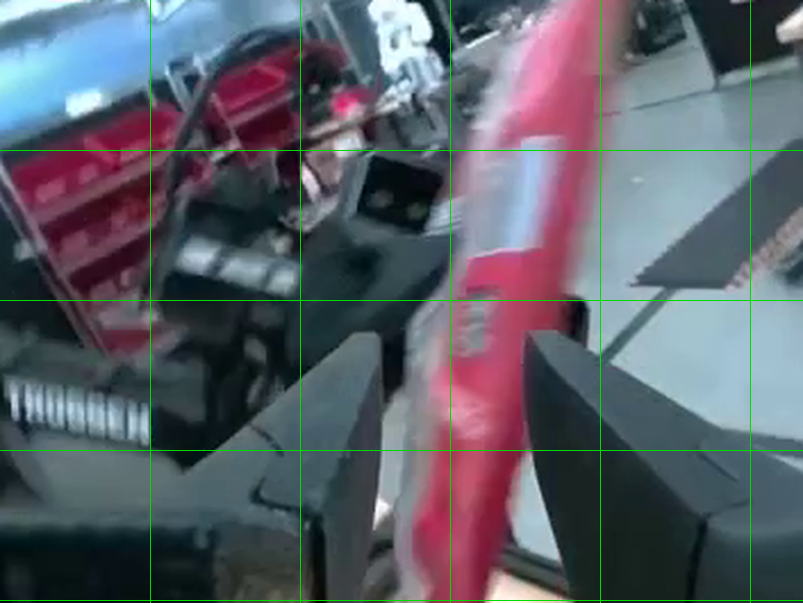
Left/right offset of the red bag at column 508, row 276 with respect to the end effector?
Right 19 mm.
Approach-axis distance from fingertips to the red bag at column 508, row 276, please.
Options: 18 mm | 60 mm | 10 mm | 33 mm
60 mm
